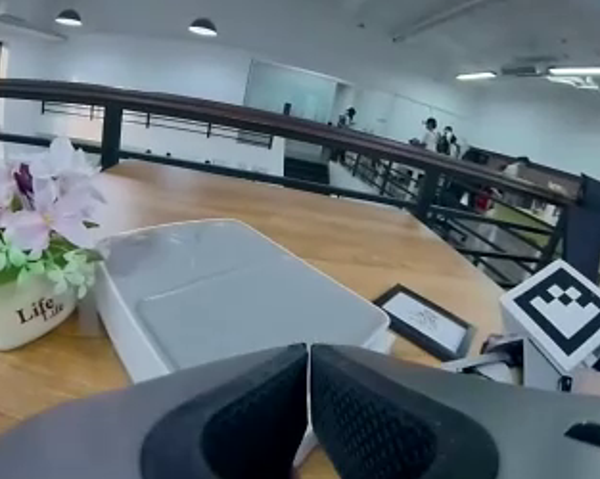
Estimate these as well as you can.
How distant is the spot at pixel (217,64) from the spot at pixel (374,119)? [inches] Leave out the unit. 134.4
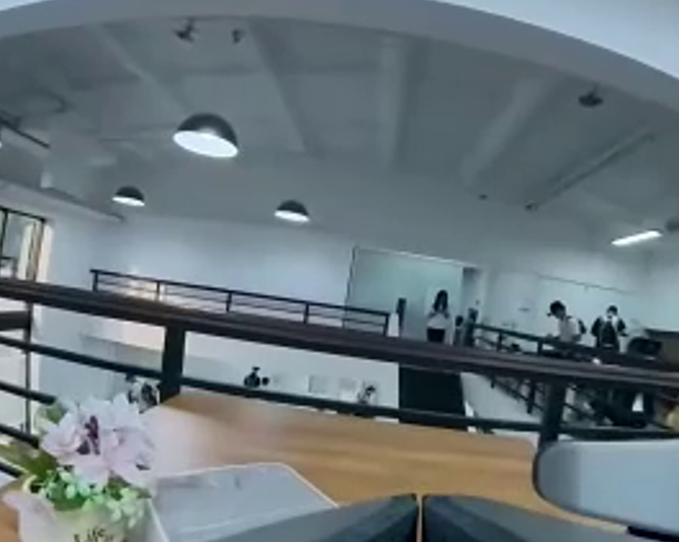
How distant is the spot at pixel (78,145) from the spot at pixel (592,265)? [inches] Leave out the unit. 316.9
